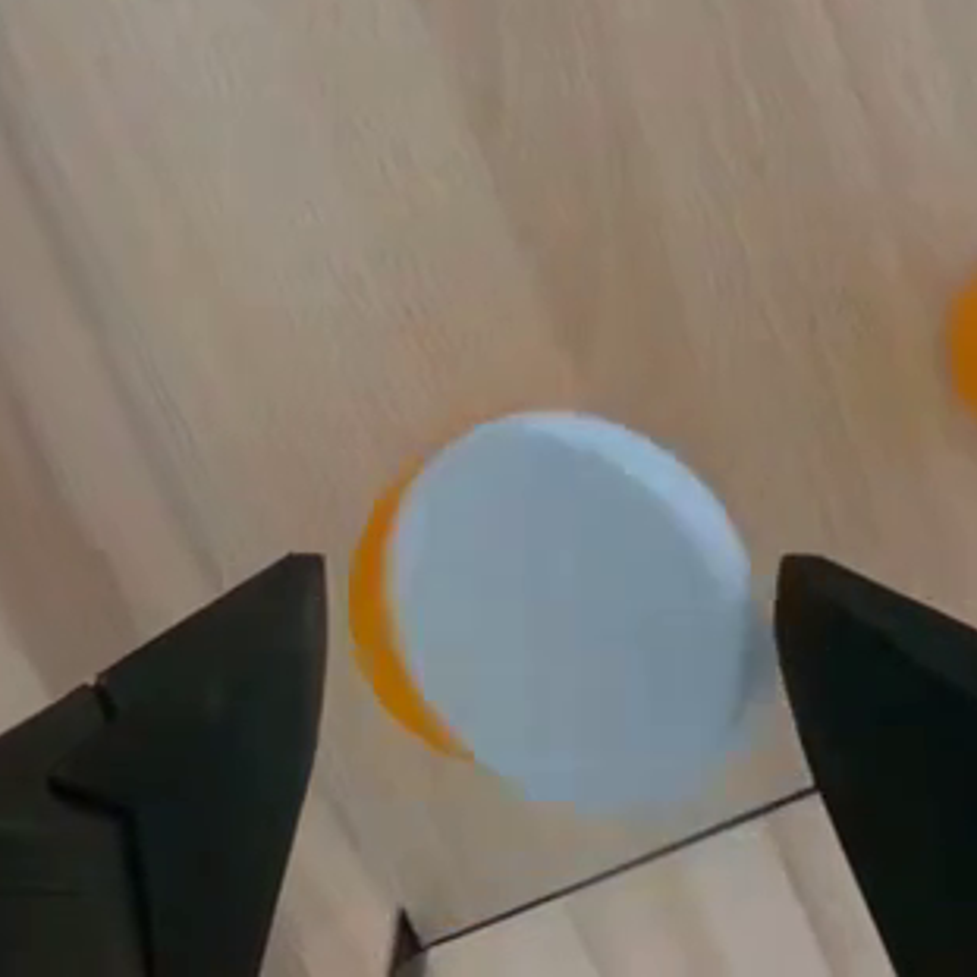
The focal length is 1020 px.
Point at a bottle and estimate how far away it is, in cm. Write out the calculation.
Location: (545, 617)
Endpoints: (482, 765), (645, 439)
Size in the image = sqrt((645 - 482)^2 + (765 - 439)^2) = 364 px
True size ≈ 3.2 cm
Distance from the camera = focal length * true size / size in the image = 1020 * 3.2 / 364 = 9.0 cm
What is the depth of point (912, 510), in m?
0.19
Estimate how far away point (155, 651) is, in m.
0.08
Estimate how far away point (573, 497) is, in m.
0.09
